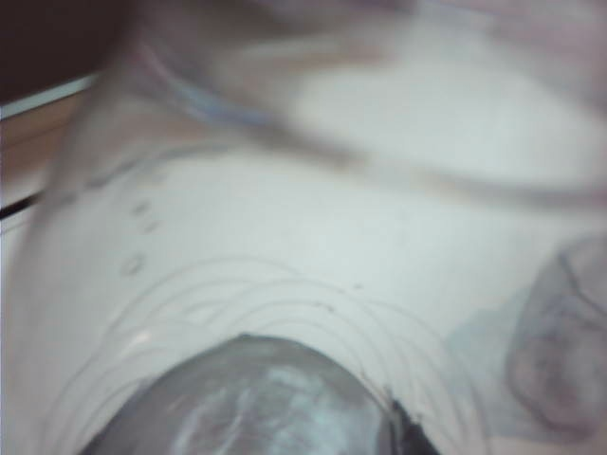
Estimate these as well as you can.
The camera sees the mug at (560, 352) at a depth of 10.1 inches.
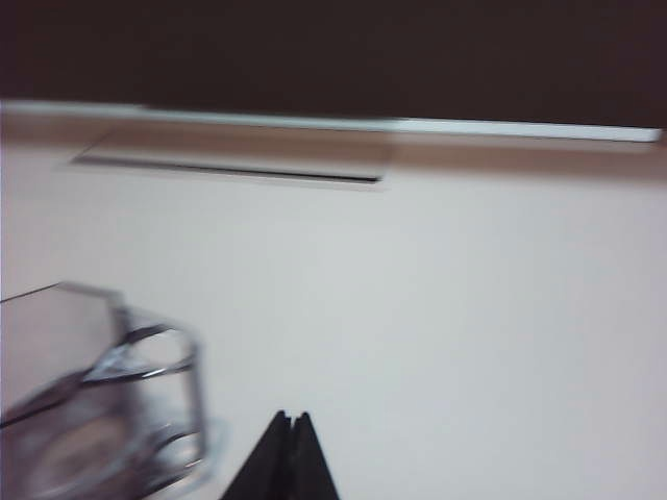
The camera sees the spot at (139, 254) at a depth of 16.3 inches.
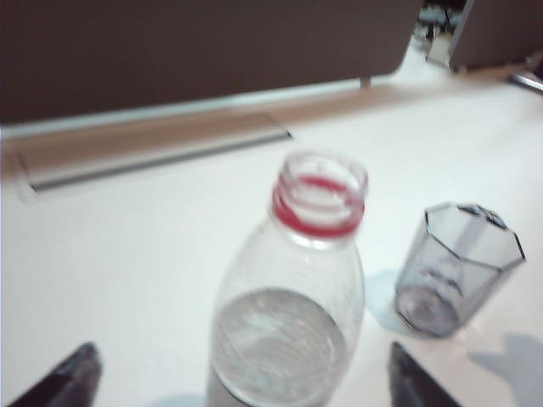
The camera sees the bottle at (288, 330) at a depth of 6.7 inches.
